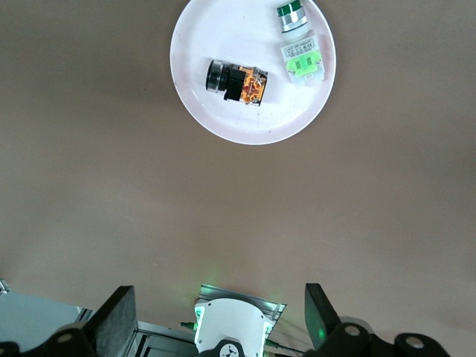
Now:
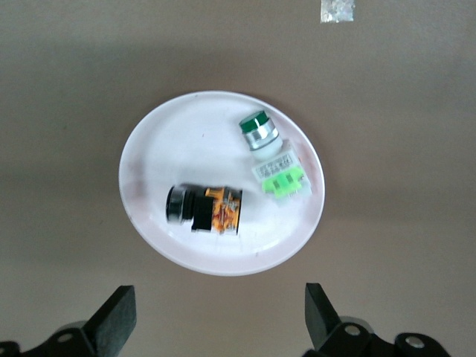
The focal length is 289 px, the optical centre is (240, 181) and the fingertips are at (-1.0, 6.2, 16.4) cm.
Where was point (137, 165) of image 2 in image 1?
[185, 38]
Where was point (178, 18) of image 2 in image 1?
out of view
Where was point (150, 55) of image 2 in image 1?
out of view
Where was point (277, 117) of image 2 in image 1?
[308, 7]
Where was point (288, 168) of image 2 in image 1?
[310, 51]
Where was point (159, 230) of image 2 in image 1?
[195, 100]
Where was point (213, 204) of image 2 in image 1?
[245, 77]
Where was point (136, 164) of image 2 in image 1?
[185, 37]
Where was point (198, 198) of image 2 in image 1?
[234, 71]
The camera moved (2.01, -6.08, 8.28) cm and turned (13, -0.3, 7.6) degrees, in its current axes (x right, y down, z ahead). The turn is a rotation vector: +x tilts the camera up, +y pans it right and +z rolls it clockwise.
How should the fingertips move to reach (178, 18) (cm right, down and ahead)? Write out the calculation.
In image 1: out of view, so can't triangulate
Depth by eye ≈ 21.8 cm
Right of the camera = (x - centre x) · depth / focal length = (178 - 240) · 21.8 / 289 = -4.7 cm
Down from the camera = (y - centre y) · depth / focal length = (18 - 181) · 21.8 / 289 = -12.3 cm
Offset = (right, down, depth) - fingertips = (-4.7, -12.3, 21.8) - (-1.0, 6.2, 16.4) = (-3.7, -18.5, 5.4) cm
Between the fingers? no
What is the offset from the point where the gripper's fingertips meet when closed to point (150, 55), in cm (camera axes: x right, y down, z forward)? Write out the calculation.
In image 1: out of view, so can't triangulate
Depth by eye ≈ 23.2 cm
Right of the camera = (x - centre x) · depth / focal length = (150 - 240) · 23.2 / 289 = -7.2 cm
Down from the camera = (y - centre y) · depth / focal length = (55 - 181) · 23.2 / 289 = -10.1 cm
Offset = (right, down, depth) - fingertips = (-7.2, -10.1, 23.2) - (-1.0, 6.2, 16.4) = (-6.2, -16.3, 6.8) cm
Between the fingers? no
